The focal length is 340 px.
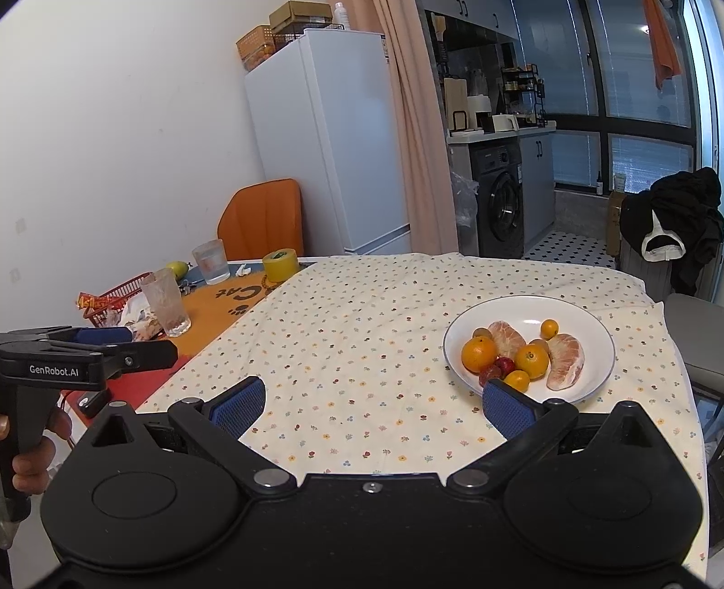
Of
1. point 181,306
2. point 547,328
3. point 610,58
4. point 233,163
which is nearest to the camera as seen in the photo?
point 547,328

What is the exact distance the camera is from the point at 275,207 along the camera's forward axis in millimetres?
1315

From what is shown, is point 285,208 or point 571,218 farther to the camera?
point 571,218

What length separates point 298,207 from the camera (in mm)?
1262

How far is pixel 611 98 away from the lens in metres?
1.727

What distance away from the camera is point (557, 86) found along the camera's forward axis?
2067mm

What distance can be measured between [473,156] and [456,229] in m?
0.406

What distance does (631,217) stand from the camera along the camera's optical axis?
0.902 meters

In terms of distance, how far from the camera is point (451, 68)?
209.5 cm

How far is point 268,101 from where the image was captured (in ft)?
3.996

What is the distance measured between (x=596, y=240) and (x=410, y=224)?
1.889m

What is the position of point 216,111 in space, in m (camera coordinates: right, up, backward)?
(-0.659, 0.823, -1.267)

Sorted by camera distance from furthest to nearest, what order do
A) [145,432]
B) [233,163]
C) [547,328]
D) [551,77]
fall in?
[551,77] → [233,163] → [547,328] → [145,432]

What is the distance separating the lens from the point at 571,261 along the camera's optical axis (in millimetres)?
2024

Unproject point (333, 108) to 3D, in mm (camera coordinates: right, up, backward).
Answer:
(-103, 650, -1060)

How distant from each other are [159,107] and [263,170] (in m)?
0.600

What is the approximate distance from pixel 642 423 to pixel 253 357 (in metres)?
0.482

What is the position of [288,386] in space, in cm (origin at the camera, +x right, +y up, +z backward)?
(-9.8, -12.0, -42.8)

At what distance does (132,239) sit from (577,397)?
1.508 meters

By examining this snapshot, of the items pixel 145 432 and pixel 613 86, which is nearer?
pixel 145 432

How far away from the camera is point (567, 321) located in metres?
0.384

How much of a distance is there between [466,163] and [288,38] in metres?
1.063

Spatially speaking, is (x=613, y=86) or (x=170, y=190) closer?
(x=170, y=190)
